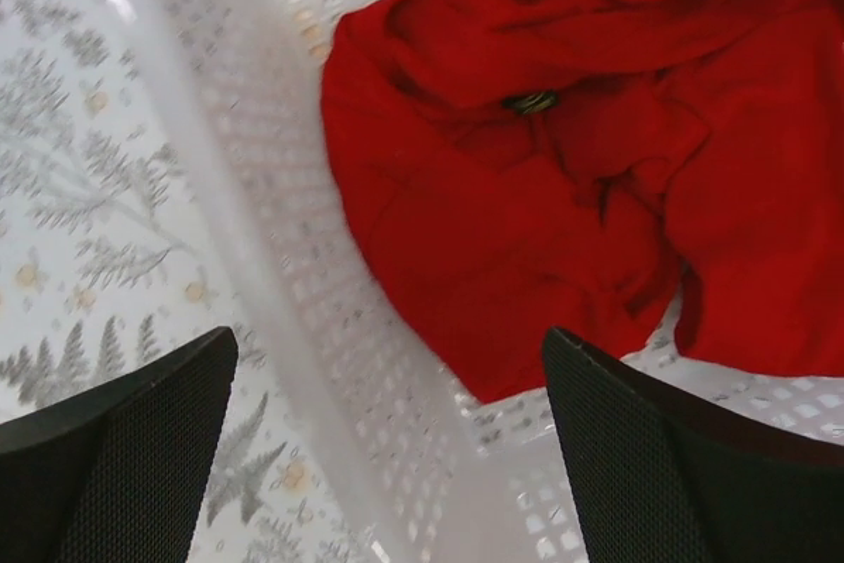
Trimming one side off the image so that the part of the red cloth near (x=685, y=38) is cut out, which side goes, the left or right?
Right

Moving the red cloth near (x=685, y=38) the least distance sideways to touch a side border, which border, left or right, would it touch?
Right

